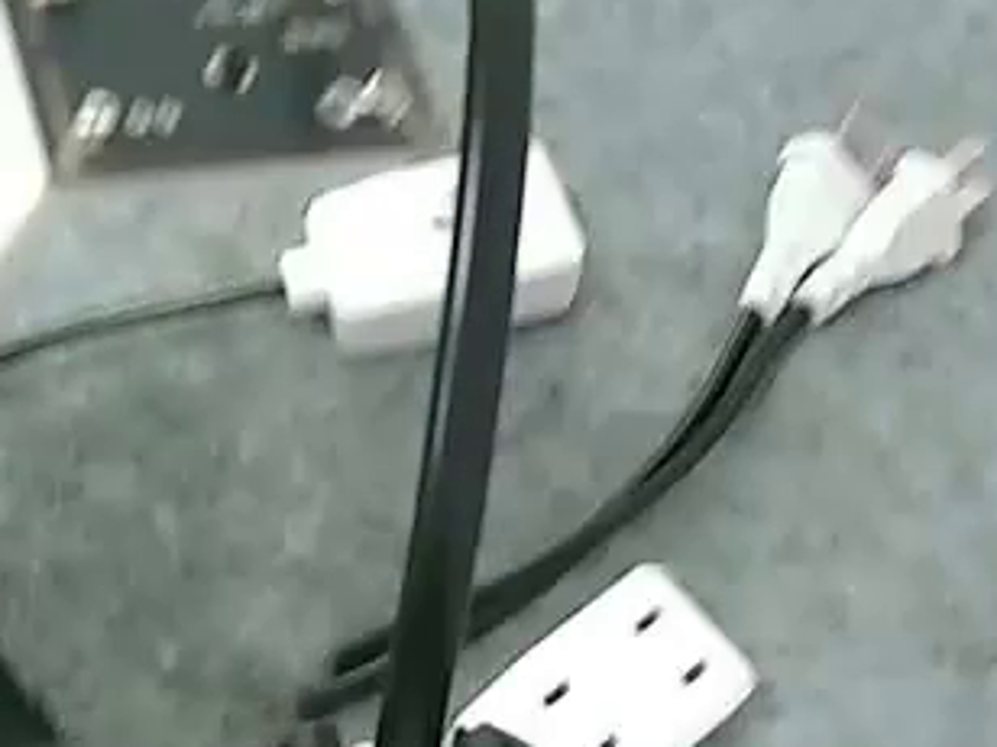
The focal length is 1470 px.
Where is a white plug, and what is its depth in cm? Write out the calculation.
Pixel: (907, 227)
Edges: (864, 207), (941, 267)
Apparent size = √((941 - 864)² + (267 - 207)²) = 98 px
Physical size ≈ 2.1 cm
Depth = focal length × physical size / apparent size = 1470 × 2.1 / 98 = 31.5 cm
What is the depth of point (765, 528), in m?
0.282
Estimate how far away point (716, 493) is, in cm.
28.4
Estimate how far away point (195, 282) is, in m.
0.293
